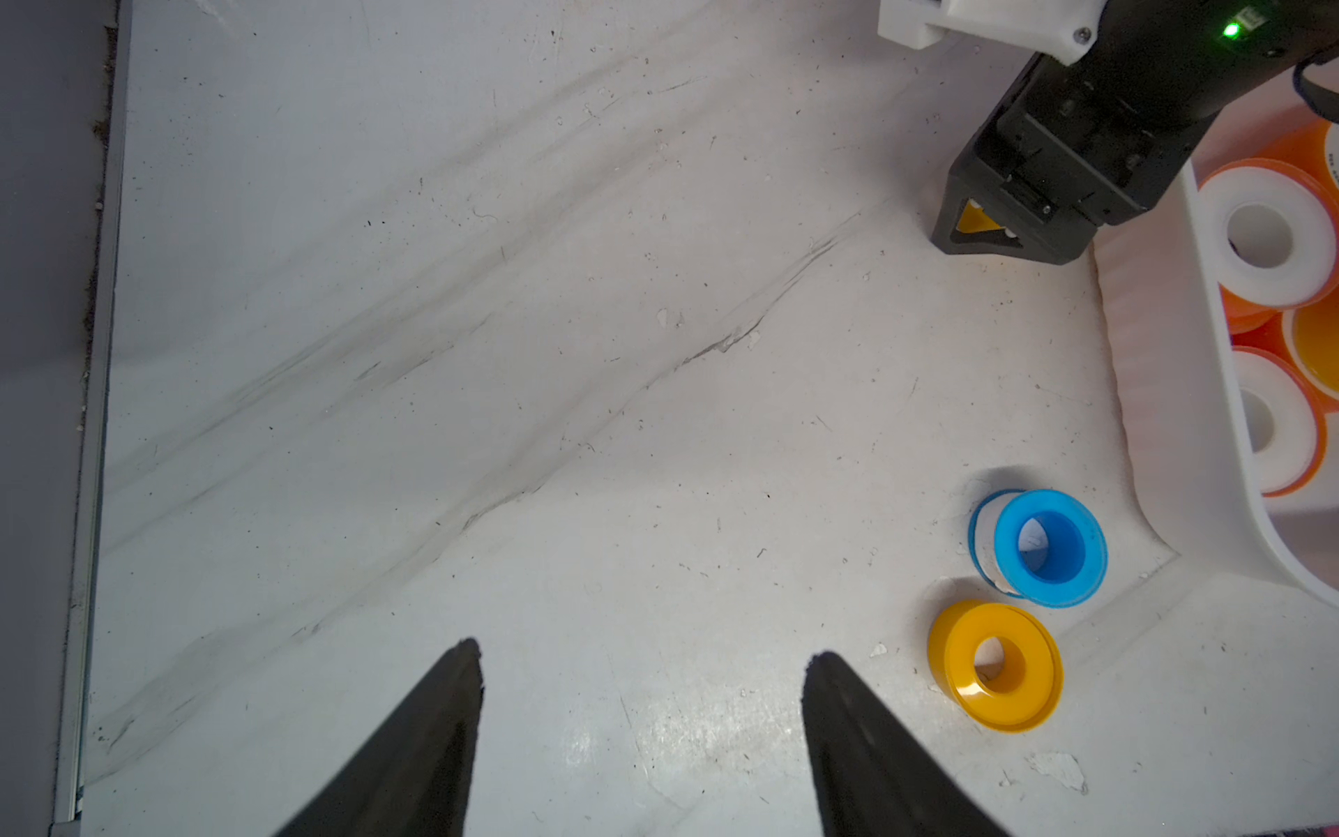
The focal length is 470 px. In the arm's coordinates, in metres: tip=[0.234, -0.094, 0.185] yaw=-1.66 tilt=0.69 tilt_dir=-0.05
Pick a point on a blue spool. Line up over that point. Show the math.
Blue spool: at (1057, 573)
Where the gripper would land: (670, 581)
Offset right in the image ~ 0.197 m
Offset up in the image ~ 0.005 m
Image right, in the arm's axes = (cos(yaw), sin(yaw)) = (cos(-1.66), sin(-1.66)) = (-0.089, -0.996)
Image up, in the arm's axes = (-sin(yaw), cos(yaw)) = (0.996, -0.089)
Move = offset right * image right + offset up * image up = 0.197 * (-0.089, -0.996) + 0.005 * (0.996, -0.089) = (-0.013, -0.197) m
Target = tip + move = (0.234, -0.094) + (-0.013, -0.197) = (0.221, -0.291) m
Distance to move = sqrt((-0.013)**2 + (-0.197)**2) = 0.197 m
Lined up to begin with (within 0.02 m)? 0.197 >= 0.02, so no
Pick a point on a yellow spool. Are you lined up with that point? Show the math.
Yellow spool: at (1011, 704)
Where the gripper would land: (670, 581)
Offset right in the image ~ 0.165 m
Offset up in the image ~ -0.052 m
Image right, in the arm's axes = (cos(yaw), sin(yaw)) = (cos(-1.66), sin(-1.66)) = (-0.089, -0.996)
Image up, in the arm's axes = (-sin(yaw), cos(yaw)) = (0.996, -0.089)
Move = offset right * image right + offset up * image up = 0.165 * (-0.089, -0.996) + (-0.052) * (0.996, -0.089) = (-0.066, -0.160) m
Target = tip + move = (0.234, -0.094) + (-0.066, -0.160) = (0.168, -0.254) m
Distance to move = sqrt((-0.066)**2 + (-0.160)**2) = 0.173 m
Lined up (within 0.02 m)? 0.173 >= 0.02, so no
